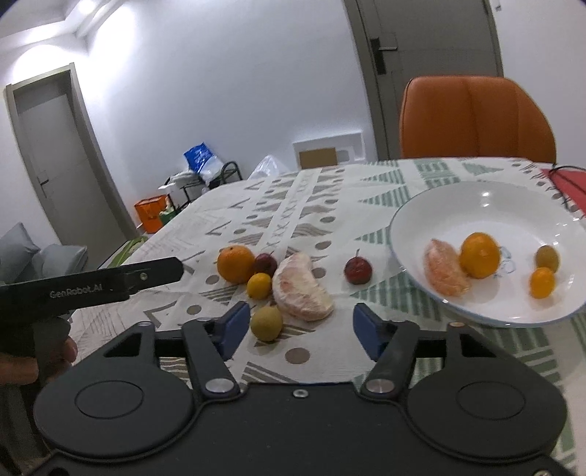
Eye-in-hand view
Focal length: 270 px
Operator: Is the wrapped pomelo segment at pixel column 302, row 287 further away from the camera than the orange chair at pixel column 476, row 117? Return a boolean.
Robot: false
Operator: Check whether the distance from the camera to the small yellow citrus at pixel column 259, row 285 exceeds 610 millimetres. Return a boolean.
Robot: false
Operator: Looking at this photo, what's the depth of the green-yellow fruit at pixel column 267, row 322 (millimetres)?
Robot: 205 millimetres
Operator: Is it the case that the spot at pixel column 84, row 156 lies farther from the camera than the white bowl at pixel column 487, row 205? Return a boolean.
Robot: true
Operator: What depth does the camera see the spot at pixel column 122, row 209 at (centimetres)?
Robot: 230 centimetres
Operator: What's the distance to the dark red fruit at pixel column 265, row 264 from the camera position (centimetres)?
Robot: 27 centimetres
